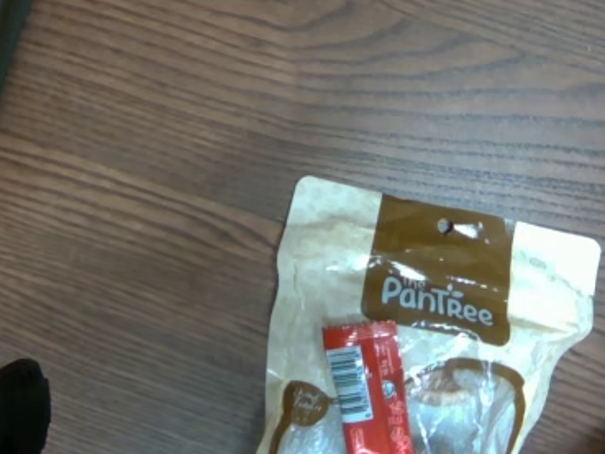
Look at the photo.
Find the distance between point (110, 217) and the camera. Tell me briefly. Somewhere near 27.9 centimeters.
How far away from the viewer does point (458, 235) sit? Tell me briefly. Looks like 26.4 centimeters.
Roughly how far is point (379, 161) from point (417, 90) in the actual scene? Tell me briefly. approx 4.2 centimeters
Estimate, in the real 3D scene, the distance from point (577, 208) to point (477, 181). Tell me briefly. Approximately 5.3 centimeters.
